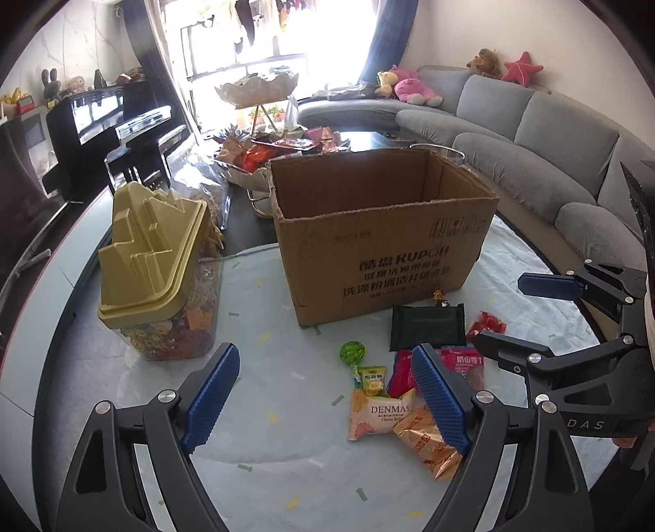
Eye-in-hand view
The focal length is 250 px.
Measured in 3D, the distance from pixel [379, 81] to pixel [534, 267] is 246 cm.
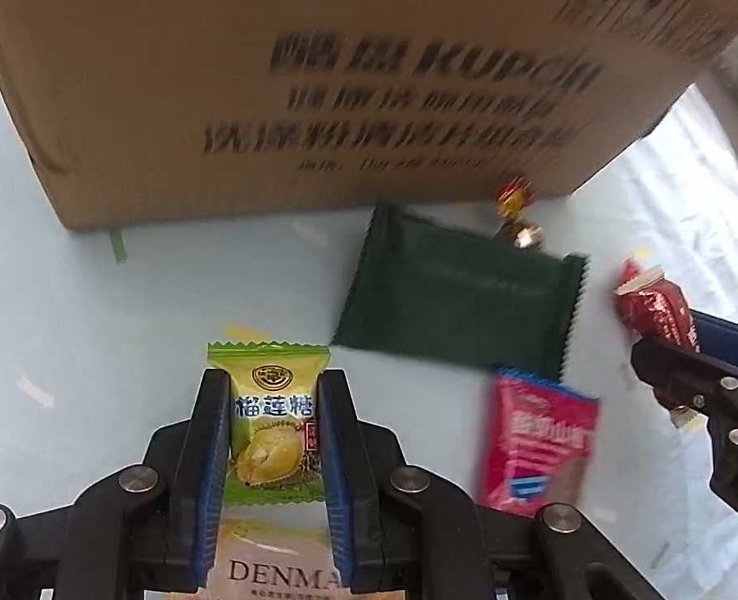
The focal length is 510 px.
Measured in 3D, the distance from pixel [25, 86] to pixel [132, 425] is 11 cm.
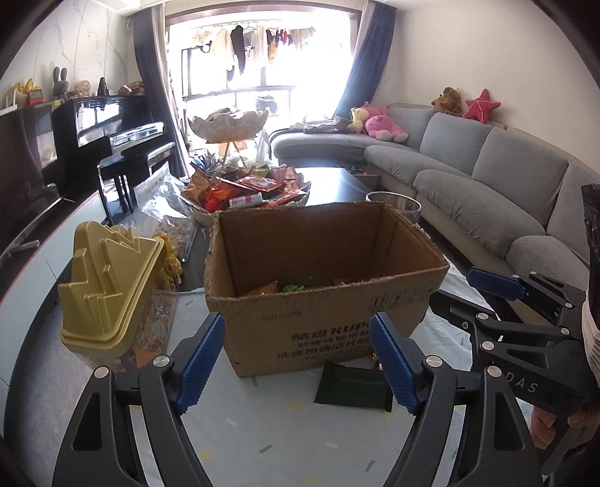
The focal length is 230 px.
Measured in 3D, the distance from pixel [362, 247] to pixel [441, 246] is 112 cm.
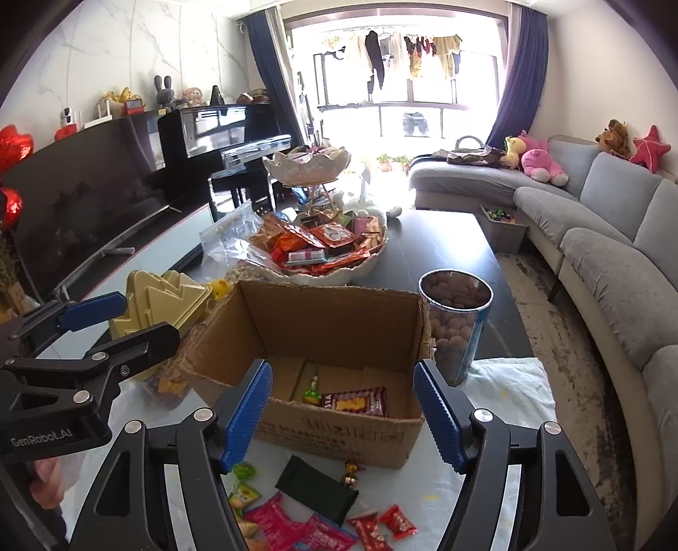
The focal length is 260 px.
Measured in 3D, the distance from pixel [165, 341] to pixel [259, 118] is 271 cm.
